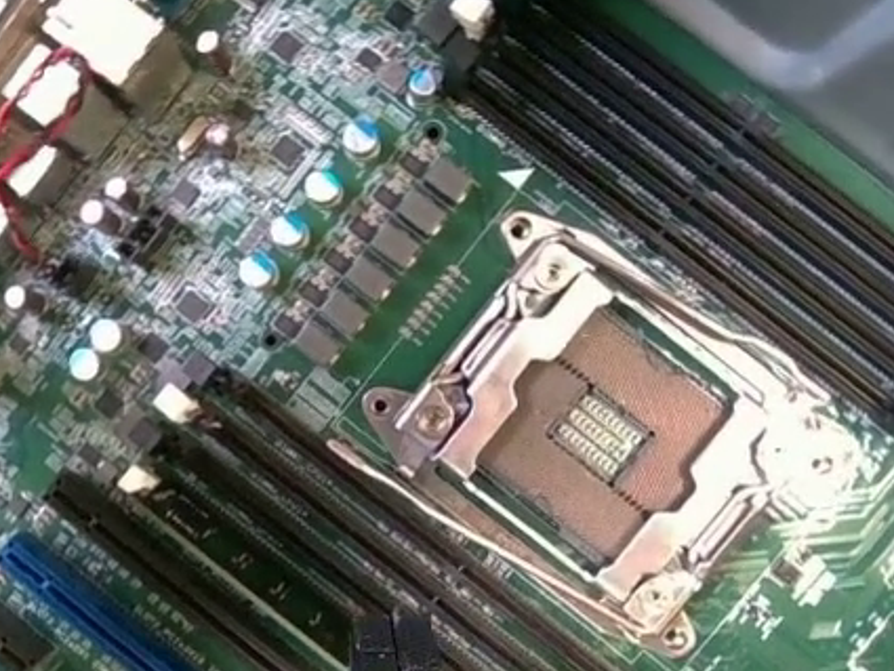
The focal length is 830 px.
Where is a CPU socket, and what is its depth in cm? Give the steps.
Position in the image: (606, 444)
Opposite edges: (463, 333), (741, 533)
Apparent span = √((741 - 463)² + (533 - 333)²) = 342 px
Physical span ≈ 8.3 cm
Depth = focal length × physical span / apparent span = 830 × 8.3 / 342 = 20.1 cm
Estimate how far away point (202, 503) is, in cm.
20.5
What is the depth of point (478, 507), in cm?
20.8
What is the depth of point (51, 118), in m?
0.187
